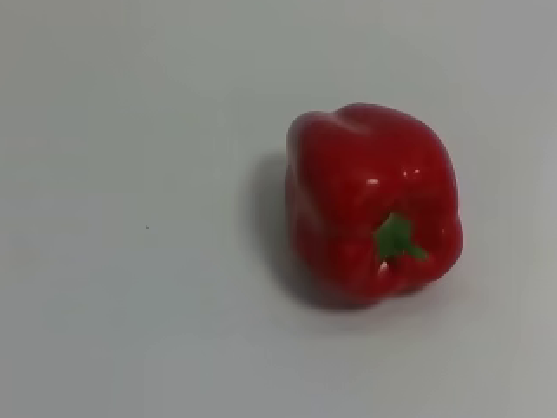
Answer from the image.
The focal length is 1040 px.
Could you estimate how far the spot at (179, 141) is from the camera, in centimetres? No need to be exact.
Answer:
53 centimetres
The red bell pepper at (375, 200) and the spot at (129, 101): distance, in centimetres? No need to be exact. Don't guess: give "skip" if it isn't shown.
Answer:
18 centimetres
Check: the spot at (110, 45) nearer than 100 centimetres to camera? (yes/no)
Answer:
yes
